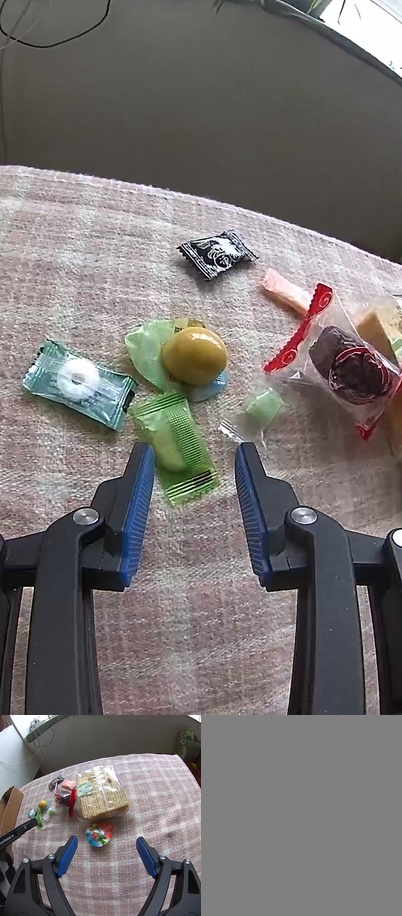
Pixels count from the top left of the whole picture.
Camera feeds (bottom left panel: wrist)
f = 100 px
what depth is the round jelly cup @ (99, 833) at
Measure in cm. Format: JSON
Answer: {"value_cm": 15.5}
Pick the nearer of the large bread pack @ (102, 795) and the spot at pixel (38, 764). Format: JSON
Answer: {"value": "large bread pack @ (102, 795)"}
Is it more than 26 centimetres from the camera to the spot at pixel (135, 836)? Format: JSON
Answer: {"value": false}
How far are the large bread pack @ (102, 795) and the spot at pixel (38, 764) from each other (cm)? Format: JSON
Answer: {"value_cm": 79.2}
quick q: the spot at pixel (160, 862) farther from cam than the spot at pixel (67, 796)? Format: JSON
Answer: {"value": false}
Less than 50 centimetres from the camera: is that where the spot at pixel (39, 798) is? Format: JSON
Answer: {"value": true}
